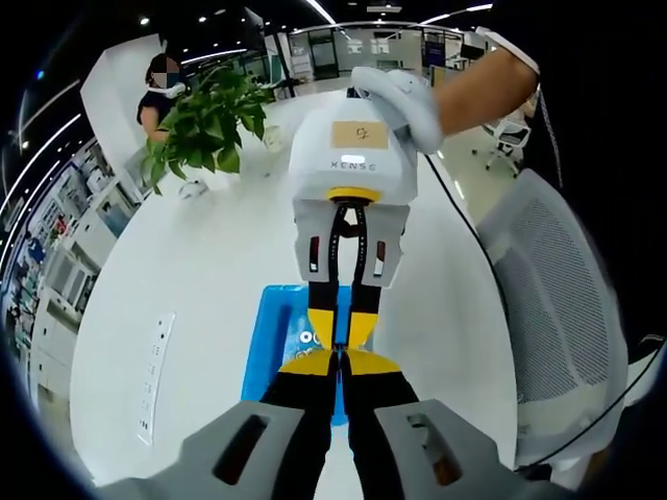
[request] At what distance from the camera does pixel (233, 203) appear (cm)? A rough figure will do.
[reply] 52 cm
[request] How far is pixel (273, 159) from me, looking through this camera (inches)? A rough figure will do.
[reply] 25 in
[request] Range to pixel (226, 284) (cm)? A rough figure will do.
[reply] 36 cm
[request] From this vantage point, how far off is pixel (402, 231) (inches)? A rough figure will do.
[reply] 6 in
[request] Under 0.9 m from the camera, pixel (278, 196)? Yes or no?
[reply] yes
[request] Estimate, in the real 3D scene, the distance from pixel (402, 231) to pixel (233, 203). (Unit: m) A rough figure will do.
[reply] 0.49 m
